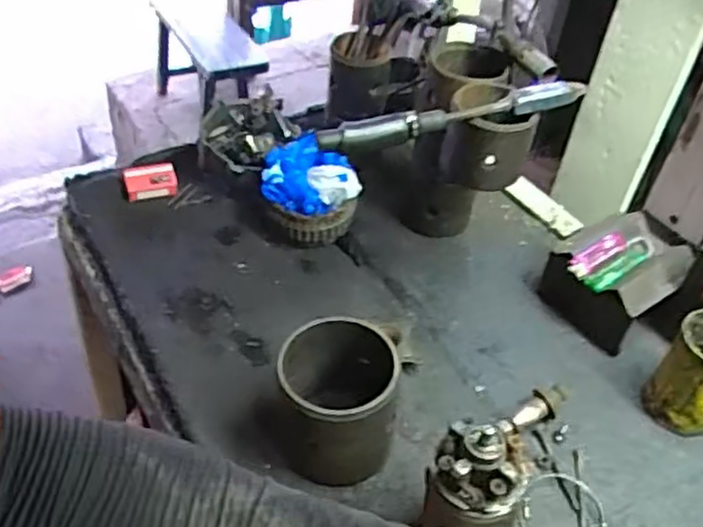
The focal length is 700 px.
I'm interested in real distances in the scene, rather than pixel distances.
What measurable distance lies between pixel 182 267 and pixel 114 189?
0.574 ft

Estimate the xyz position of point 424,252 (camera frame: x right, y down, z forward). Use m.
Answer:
(0.095, -0.015, 0.910)

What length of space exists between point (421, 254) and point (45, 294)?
4.841ft

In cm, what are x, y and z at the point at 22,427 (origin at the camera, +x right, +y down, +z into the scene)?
(-15.9, 7.9, 33.7)

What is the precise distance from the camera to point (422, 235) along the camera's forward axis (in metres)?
0.927

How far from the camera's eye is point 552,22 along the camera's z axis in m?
2.393

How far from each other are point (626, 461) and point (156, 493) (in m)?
0.514

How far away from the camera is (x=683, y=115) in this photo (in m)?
1.222

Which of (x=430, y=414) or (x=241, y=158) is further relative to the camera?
(x=241, y=158)

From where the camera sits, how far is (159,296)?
2.745ft

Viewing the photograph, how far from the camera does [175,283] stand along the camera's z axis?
0.849 m

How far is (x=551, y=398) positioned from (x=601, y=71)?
1.678 feet

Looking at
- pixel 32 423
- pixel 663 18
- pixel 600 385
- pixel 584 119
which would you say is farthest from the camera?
pixel 584 119

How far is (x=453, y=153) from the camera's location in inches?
29.10

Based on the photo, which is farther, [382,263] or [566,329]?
[382,263]

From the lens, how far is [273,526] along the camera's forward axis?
1.112 feet

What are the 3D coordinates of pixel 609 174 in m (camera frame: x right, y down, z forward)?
(0.381, -0.131, 1.033)

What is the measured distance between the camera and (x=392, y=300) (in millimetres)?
837

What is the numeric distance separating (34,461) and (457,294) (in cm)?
58.5

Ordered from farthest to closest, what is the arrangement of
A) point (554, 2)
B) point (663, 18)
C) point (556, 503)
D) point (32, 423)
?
point (554, 2)
point (663, 18)
point (556, 503)
point (32, 423)

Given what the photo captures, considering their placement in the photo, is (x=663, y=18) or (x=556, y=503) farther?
(x=663, y=18)

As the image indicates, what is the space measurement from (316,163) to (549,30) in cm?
180.5

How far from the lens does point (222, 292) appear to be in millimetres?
843
